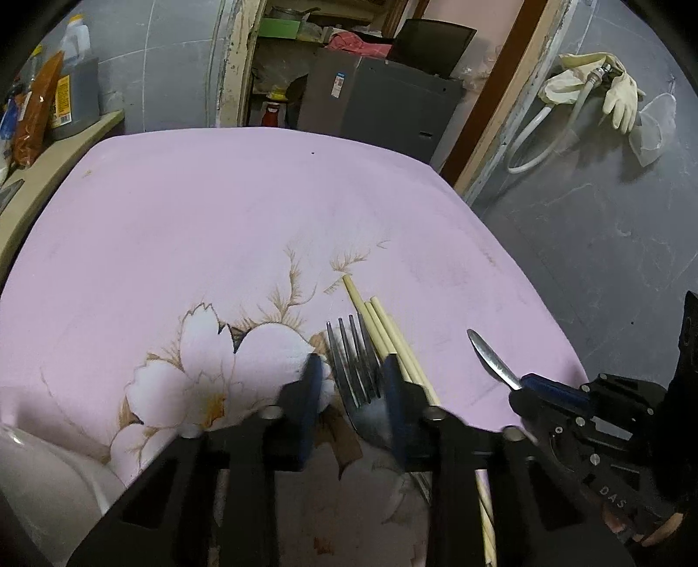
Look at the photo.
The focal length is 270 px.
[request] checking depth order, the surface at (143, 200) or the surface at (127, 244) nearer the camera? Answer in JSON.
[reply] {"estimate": "surface at (127, 244)"}
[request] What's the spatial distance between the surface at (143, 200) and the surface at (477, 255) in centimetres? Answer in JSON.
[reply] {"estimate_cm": 28}
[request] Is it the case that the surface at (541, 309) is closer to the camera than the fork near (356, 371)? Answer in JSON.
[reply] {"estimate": false}
